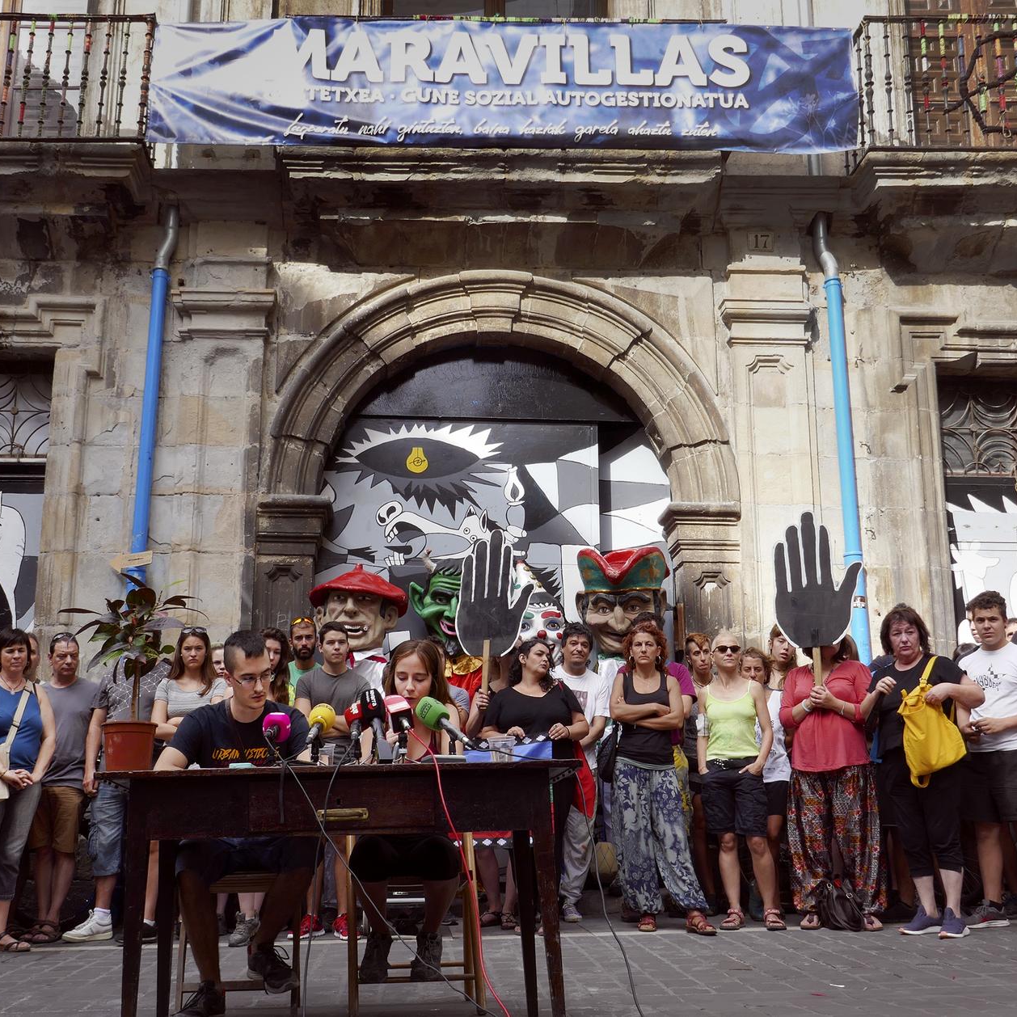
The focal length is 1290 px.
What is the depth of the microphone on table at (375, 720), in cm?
472.7
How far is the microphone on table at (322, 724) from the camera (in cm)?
448.0
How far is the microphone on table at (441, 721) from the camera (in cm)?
477.3
